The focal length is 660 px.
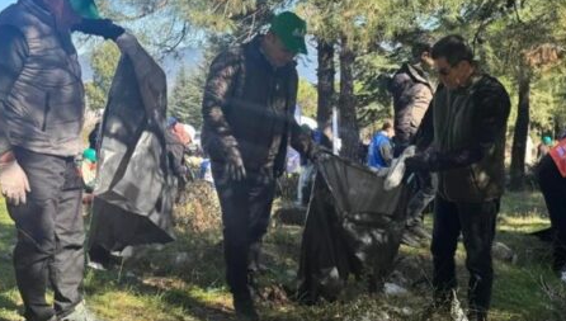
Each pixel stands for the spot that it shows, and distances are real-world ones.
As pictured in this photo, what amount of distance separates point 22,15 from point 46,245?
103 centimetres

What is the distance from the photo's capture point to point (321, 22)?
7.51 m

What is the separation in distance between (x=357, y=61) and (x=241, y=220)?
1200 cm

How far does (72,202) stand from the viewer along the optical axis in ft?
10.4

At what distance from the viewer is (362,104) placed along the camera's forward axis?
2198 cm

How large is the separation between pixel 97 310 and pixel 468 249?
2.10 m

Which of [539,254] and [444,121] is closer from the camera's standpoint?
[444,121]

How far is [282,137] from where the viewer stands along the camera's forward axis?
3860 mm

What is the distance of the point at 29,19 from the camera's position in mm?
2854

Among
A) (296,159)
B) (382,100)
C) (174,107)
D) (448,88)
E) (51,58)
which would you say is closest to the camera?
(51,58)

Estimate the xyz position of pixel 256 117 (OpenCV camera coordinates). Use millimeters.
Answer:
(-147, -241, 3705)

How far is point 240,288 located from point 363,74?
53.0ft

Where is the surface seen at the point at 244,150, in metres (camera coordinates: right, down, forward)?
(-0.22, -0.06, 3.74)

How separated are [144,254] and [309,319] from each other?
2122mm

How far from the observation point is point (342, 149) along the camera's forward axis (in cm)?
1182

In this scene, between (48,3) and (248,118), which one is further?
(248,118)

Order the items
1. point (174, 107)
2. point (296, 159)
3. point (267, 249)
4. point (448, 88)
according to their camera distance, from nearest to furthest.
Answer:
point (448, 88), point (267, 249), point (296, 159), point (174, 107)

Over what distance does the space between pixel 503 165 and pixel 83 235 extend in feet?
7.11

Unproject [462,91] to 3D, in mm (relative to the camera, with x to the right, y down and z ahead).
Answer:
(909, -345, 3370)

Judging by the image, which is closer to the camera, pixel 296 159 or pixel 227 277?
pixel 227 277

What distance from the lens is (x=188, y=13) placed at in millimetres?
7607

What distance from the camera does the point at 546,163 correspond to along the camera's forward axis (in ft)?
17.8

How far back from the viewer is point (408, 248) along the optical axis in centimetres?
564
